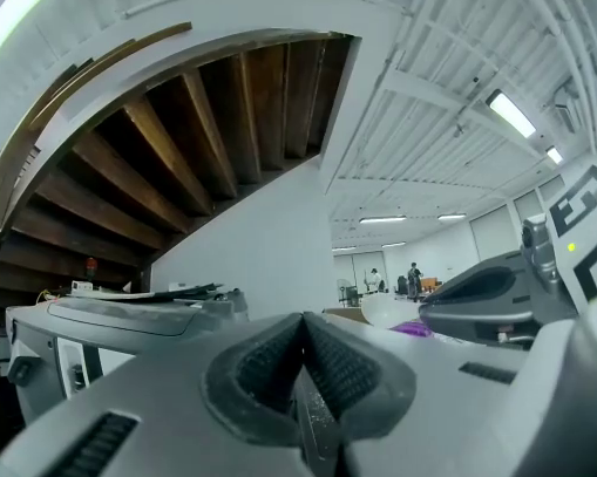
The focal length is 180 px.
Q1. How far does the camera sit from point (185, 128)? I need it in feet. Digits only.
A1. 2.5

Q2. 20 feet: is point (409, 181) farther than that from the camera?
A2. Nope

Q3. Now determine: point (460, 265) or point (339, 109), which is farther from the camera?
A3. point (460, 265)

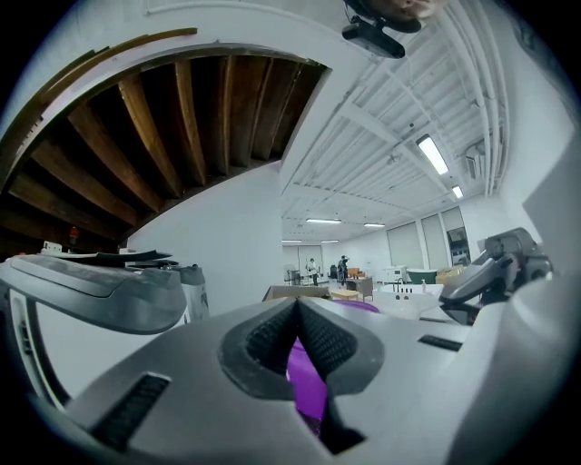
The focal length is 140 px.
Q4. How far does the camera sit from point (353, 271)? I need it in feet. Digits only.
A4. 16.3

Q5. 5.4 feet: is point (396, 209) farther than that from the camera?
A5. Yep

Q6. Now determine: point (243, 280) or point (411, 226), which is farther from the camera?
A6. point (411, 226)

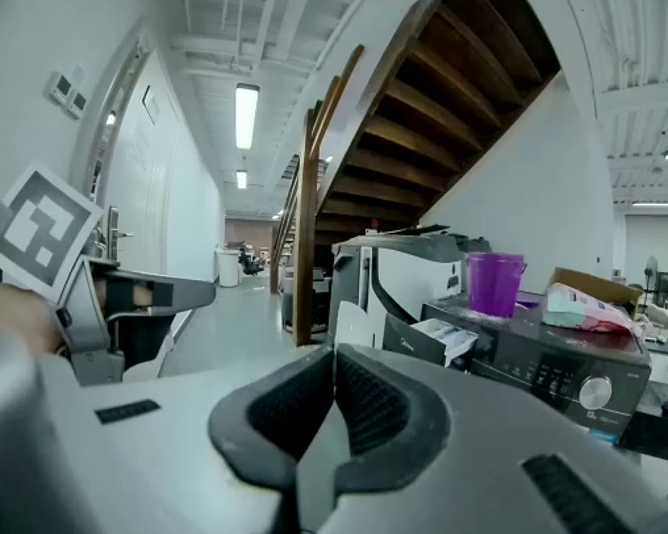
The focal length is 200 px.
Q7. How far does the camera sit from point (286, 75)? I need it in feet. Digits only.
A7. 4.4

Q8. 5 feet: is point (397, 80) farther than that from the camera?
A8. Nope

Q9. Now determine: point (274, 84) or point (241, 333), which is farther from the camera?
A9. point (241, 333)

